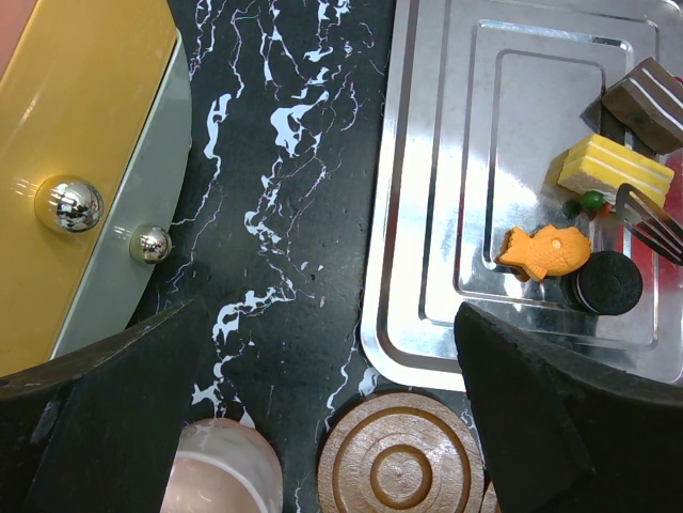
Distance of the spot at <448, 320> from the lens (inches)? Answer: It's about 11.6 inches away.
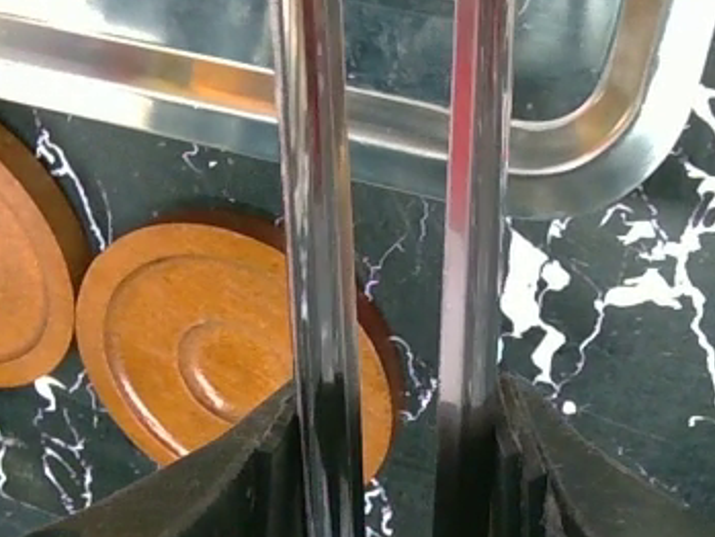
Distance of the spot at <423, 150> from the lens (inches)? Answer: It's about 7.8 inches away.
